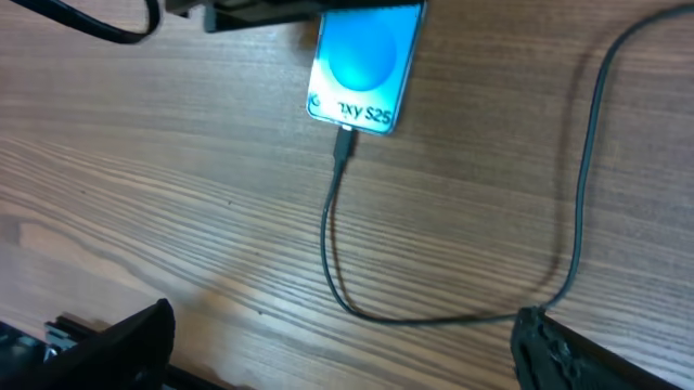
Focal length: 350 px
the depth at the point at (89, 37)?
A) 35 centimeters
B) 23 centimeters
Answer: A
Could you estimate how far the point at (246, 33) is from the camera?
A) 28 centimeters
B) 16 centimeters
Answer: A
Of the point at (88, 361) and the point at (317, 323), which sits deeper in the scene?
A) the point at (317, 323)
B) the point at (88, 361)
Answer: A
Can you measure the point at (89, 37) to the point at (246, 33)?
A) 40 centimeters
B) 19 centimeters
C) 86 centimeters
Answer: B
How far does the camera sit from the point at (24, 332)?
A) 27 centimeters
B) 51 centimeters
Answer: B
